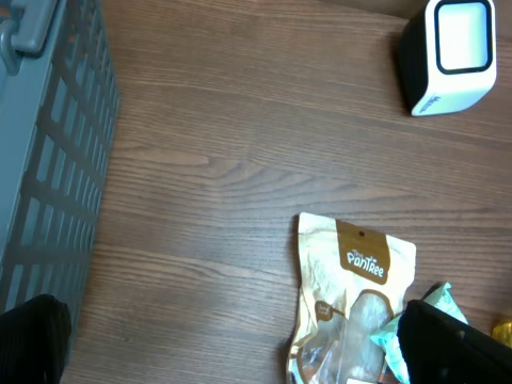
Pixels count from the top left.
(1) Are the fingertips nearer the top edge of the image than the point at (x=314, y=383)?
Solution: yes
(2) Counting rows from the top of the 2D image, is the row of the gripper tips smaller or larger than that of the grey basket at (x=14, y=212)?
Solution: larger
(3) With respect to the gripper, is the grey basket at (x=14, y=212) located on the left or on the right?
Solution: left
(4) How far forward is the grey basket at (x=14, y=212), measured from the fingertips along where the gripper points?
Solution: around 59 mm
